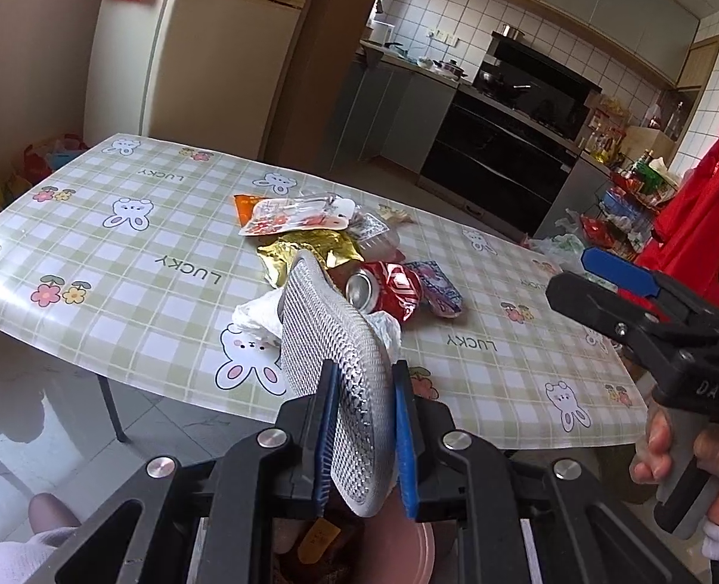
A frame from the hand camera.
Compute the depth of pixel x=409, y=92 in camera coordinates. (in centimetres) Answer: 219.3 centimetres
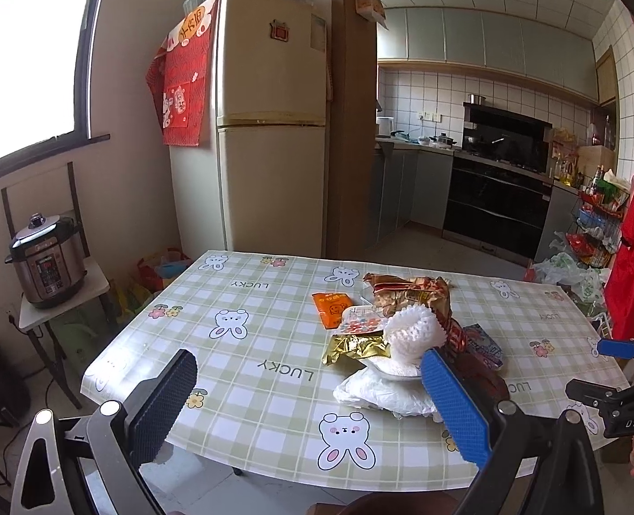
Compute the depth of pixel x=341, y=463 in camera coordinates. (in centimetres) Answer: 27.9 centimetres
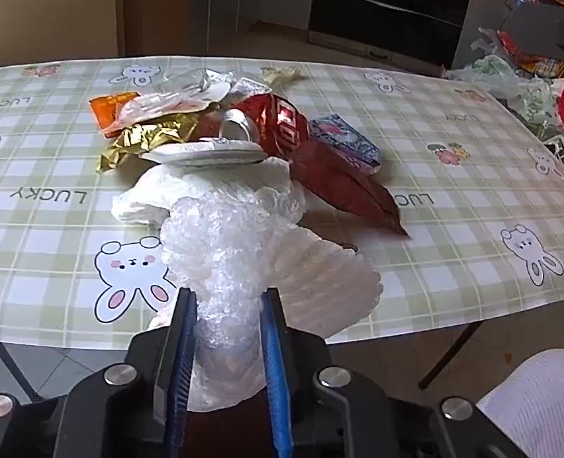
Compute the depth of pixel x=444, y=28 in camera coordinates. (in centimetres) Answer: 202.8 centimetres
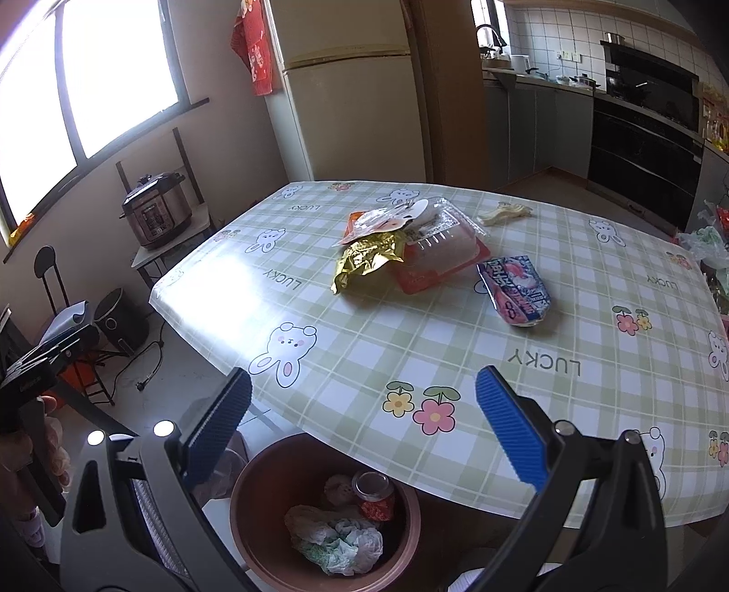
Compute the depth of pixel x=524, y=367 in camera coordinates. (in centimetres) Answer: 26.5 centimetres
